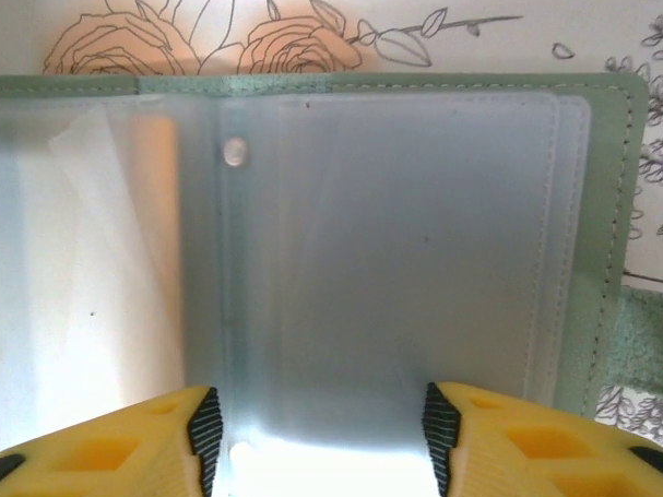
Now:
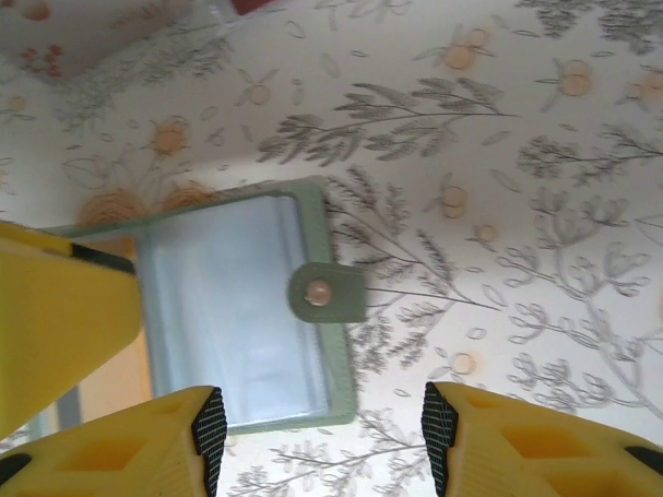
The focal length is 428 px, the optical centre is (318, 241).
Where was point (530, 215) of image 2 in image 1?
out of view
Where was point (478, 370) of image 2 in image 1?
out of view
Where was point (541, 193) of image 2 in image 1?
out of view
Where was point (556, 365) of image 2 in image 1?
out of view
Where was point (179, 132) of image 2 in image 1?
out of view
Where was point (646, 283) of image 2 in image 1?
out of view
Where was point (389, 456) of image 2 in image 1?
out of view
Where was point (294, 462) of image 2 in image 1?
out of view
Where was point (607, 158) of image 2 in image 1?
out of view
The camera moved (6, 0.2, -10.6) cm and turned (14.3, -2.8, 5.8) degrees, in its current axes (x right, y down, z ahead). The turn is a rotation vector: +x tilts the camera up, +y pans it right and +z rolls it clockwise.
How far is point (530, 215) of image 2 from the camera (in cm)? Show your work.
Same point in image 1: out of view, so can't triangulate
Estimated depth ~ 17.4 cm
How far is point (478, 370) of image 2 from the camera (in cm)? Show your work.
Same point in image 1: out of view, so can't triangulate
Estimated depth ~ 17.4 cm
